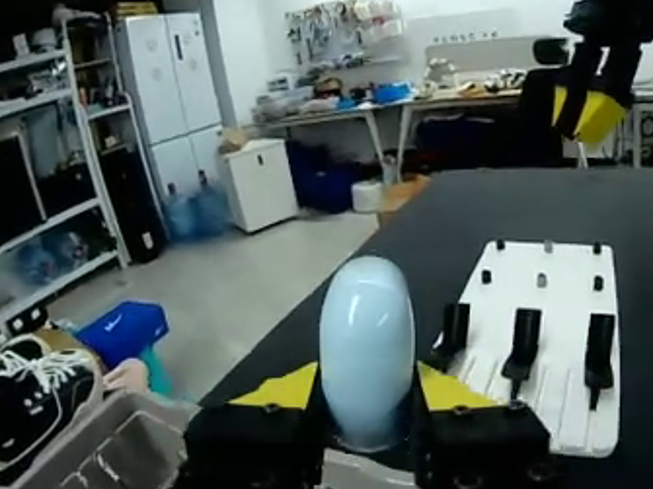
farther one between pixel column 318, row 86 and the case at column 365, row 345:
pixel column 318, row 86
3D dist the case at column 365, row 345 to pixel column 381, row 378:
0.01 meters
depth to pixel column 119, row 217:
2.93 meters
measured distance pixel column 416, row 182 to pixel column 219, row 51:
2.17 meters
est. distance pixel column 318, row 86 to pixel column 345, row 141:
0.58 meters
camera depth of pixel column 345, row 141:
3.46 meters
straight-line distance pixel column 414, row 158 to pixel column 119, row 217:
2.31 meters
